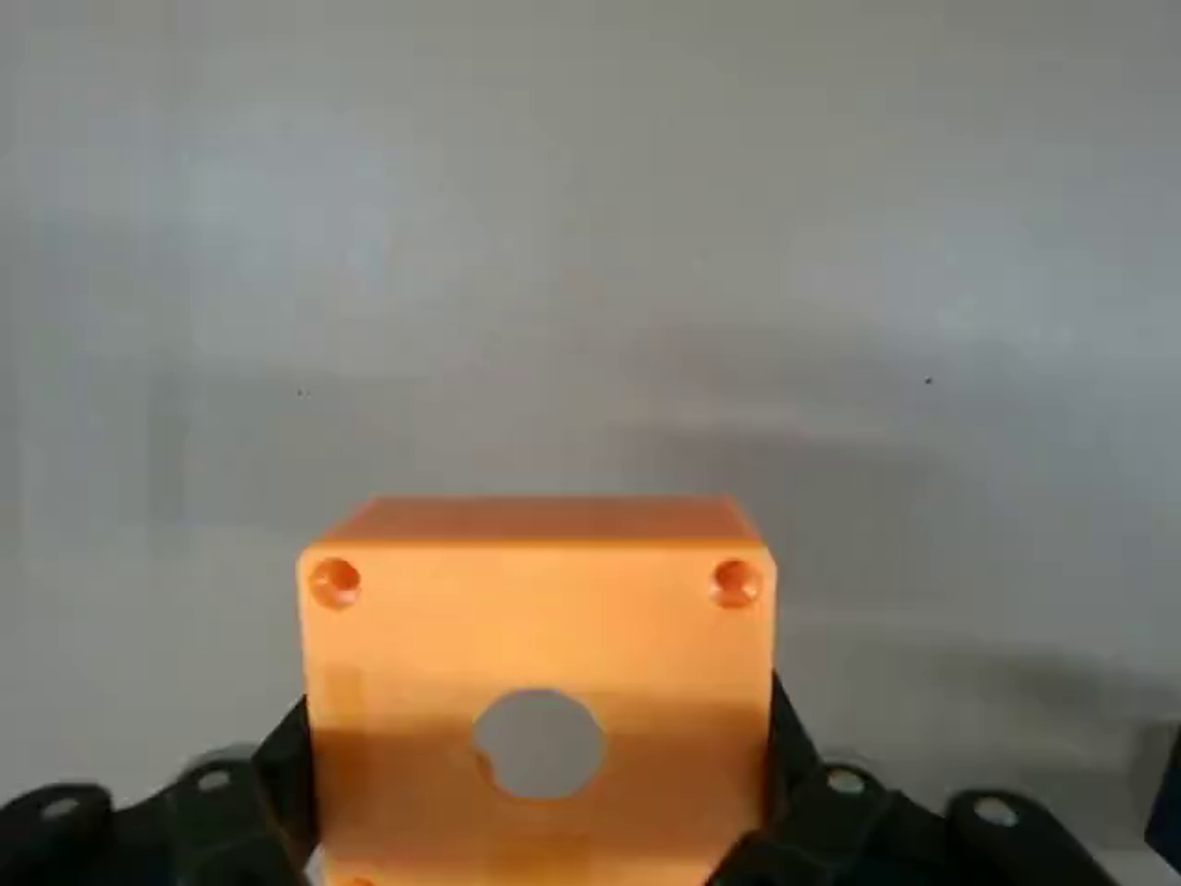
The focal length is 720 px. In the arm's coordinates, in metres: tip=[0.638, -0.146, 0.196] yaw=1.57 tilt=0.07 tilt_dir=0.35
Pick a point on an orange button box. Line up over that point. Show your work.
Orange button box: pixel (537, 683)
Where the gripper would land: (555, 685)
Offset right in the picture ≈ -0.001 m
Offset up in the picture ≈ 0.021 m
Picture right, in the arm's axes = (cos(yaw), sin(yaw)) = (cos(1.57), sin(1.57)) = (0.001, 1.000)
Picture up, in the arm's axes = (-sin(yaw), cos(yaw)) = (-1.000, 0.001)
Move = offset right × picture right + offset up × picture up = -0.001 × (0.001, 1.000) + 0.021 × (-1.000, 0.001) = (-0.021, -0.001) m
Target = tip + move = (0.638, -0.146) + (-0.021, -0.001) = (0.617, -0.147) m
Length of the move = √((-0.021)² + (-0.001)²) = 0.021 m
Lined up before the move (within 0.02 m)? 0.021 ≥ 0.02, so no
